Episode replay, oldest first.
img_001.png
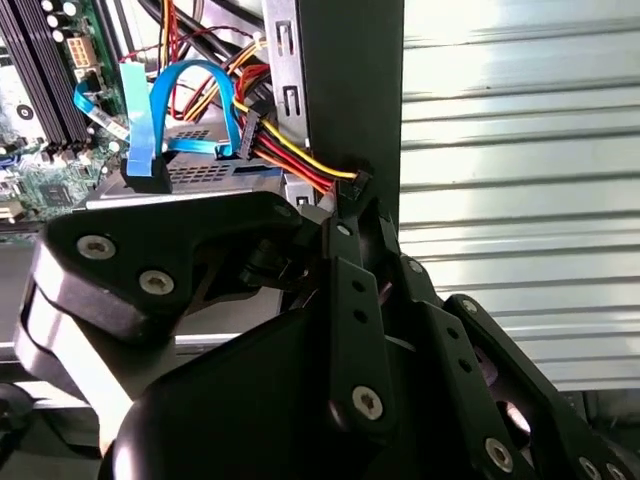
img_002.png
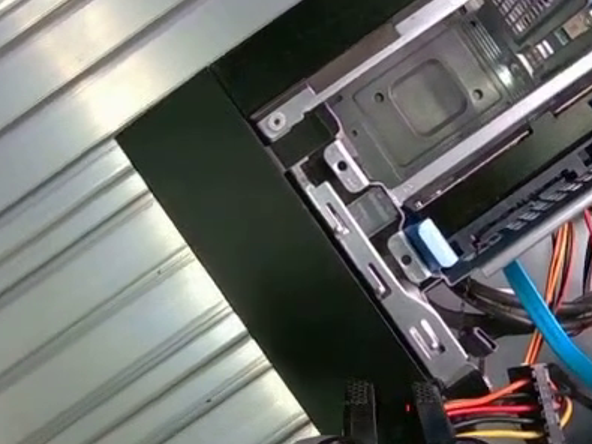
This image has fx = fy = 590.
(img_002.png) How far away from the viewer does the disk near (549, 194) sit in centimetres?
Approx. 18.6 centimeters

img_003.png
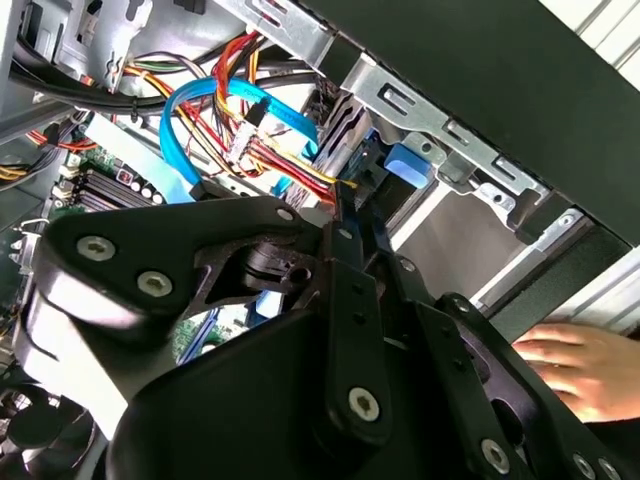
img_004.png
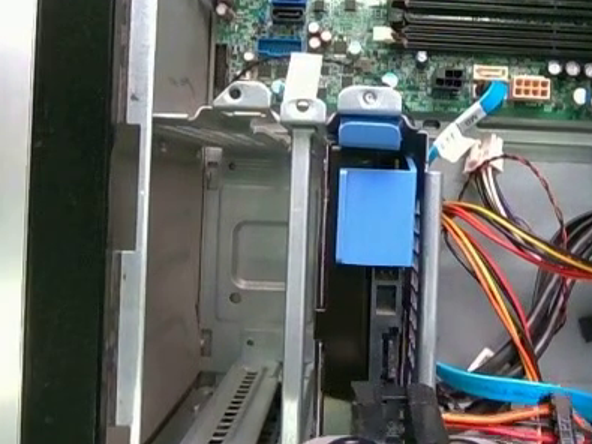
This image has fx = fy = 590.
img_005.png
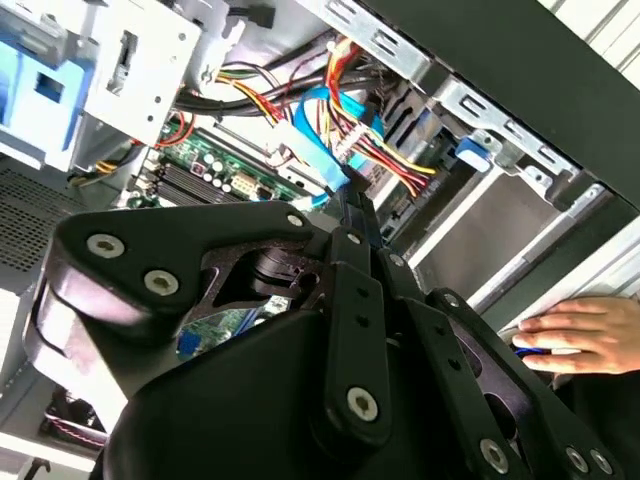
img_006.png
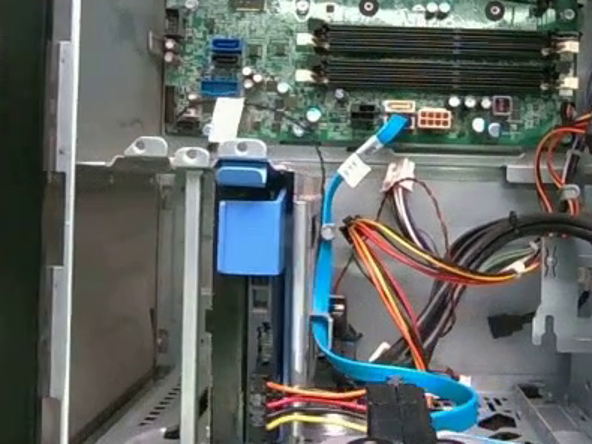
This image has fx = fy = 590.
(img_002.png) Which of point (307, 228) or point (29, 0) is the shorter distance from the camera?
Point (307, 228)

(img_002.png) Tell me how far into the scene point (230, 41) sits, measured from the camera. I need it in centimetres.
Approx. 35.1 centimeters

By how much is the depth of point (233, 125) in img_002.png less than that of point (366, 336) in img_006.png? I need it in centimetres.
19.1 centimeters

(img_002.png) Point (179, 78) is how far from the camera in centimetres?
Approx. 35.6 centimeters

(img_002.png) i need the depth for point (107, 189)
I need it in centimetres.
Approx. 36.6 centimeters

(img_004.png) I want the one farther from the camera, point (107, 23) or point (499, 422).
Point (499, 422)

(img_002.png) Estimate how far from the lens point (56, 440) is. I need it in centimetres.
Approx. 37.9 centimeters

